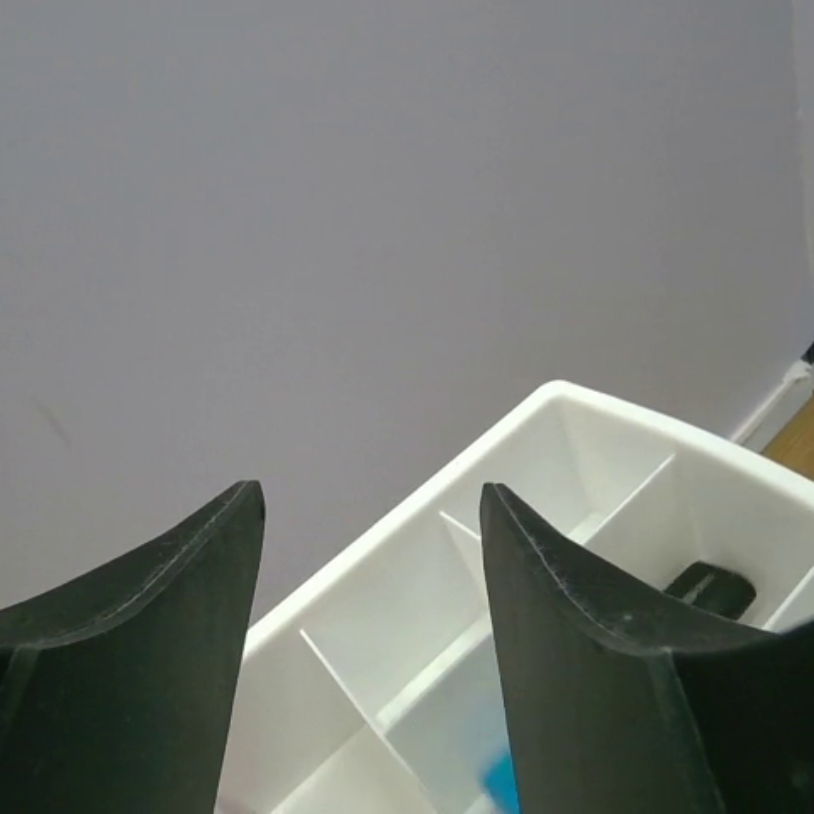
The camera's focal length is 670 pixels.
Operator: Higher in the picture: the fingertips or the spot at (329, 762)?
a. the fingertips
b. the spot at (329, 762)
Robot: a
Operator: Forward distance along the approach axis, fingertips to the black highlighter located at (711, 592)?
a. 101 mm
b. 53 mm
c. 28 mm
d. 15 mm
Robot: d
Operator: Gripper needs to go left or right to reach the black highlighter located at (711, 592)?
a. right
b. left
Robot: a
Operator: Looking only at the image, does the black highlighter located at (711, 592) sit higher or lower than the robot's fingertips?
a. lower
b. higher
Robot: a
